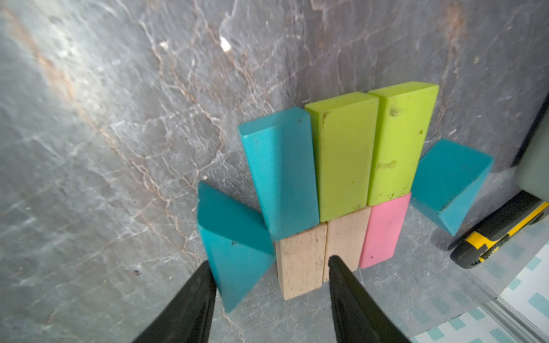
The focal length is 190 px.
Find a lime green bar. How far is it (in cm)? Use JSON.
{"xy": [407, 100], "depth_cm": 8.8}
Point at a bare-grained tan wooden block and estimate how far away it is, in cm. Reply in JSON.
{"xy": [300, 250], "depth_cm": 11.4}
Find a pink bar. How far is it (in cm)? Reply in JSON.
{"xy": [387, 215], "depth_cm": 12.4}
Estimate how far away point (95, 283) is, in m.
0.101
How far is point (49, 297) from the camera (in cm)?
9.7
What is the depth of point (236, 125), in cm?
8.6
